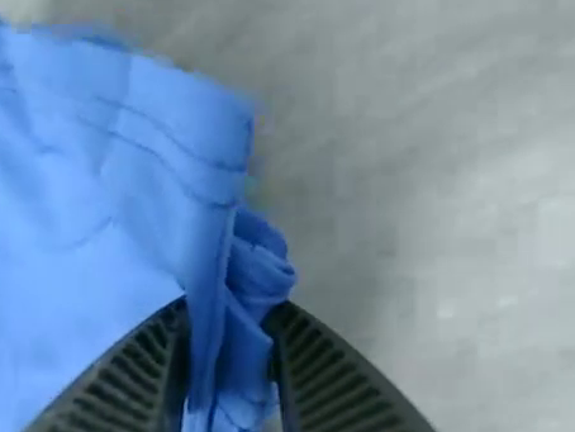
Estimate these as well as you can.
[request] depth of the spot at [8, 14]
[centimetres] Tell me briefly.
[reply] 19.8 cm.
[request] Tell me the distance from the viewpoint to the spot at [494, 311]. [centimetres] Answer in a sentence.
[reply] It's roughly 17.3 cm from the lens.
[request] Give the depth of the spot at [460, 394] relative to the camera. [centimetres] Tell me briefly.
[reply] Depth: 17.9 cm.
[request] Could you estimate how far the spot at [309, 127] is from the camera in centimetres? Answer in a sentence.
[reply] Its depth is about 18.5 cm.
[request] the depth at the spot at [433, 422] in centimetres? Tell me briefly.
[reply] About 18.3 cm.
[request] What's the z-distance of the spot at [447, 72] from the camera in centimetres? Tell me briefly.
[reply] Somewhere near 16.8 cm.
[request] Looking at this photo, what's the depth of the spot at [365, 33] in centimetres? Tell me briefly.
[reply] 17.4 cm, roughly.
